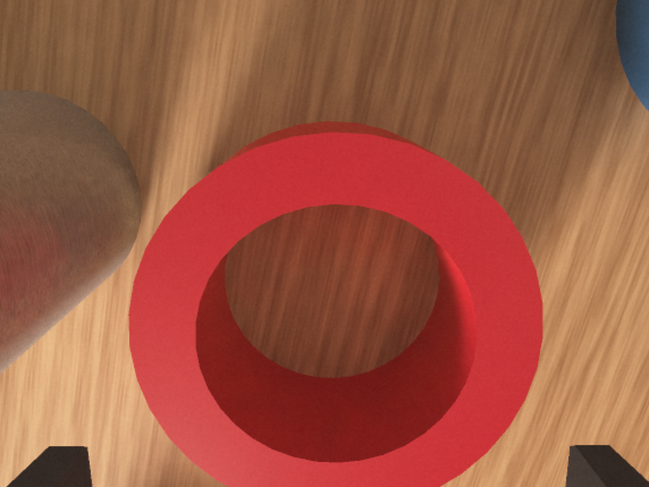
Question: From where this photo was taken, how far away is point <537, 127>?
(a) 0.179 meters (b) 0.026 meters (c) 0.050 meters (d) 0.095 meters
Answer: (a)

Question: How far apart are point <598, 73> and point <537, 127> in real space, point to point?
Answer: 0.025 meters.

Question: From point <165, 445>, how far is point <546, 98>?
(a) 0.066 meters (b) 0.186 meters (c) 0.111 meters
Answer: (b)

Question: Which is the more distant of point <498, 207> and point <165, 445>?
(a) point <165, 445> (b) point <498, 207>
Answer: (a)

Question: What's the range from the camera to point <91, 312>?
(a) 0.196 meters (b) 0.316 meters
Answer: (a)

